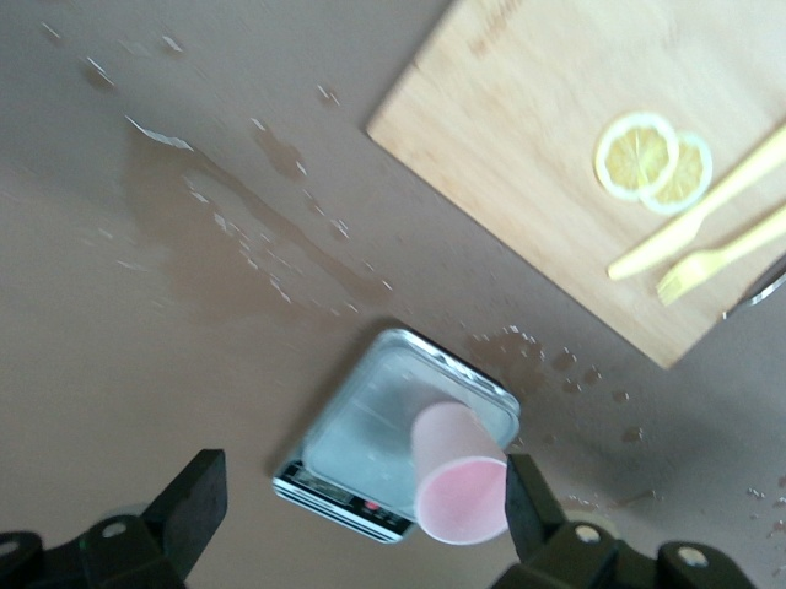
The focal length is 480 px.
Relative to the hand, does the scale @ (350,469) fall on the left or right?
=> Left
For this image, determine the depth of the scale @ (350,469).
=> 41.1 cm
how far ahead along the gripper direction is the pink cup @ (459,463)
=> 14.0 cm
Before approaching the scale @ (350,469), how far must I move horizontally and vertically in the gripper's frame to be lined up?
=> 3.0 cm left, then 10.6 cm down
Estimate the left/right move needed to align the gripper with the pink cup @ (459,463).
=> 5.1 cm right
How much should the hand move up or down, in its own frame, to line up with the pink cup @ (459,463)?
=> 5.6 cm down
